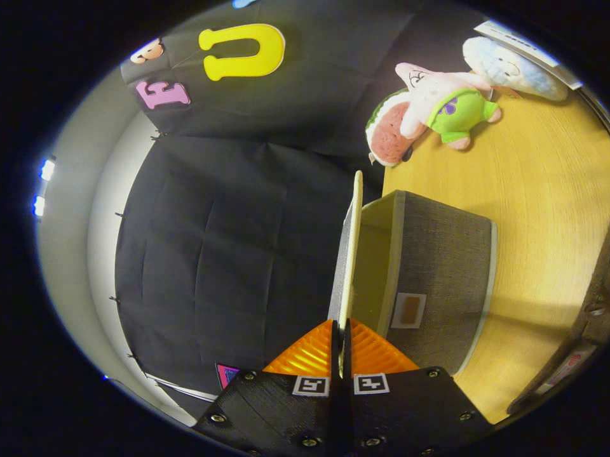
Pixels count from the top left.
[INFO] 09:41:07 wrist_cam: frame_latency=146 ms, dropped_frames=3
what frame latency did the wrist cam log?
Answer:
146 ms
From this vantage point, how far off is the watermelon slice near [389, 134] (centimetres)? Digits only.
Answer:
43.4
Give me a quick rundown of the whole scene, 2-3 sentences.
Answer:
A fisheye view from a gripper with orange fingers, closed on a thin, pale-edged panel next to a grey fabric box on a light wood surface. Several plush toys sit beyond the box. Dark fabric covers the left side, with a few colourful letters on it.
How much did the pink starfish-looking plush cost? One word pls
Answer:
Unknown
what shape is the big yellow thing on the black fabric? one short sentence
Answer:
It's shaped like the letter U.
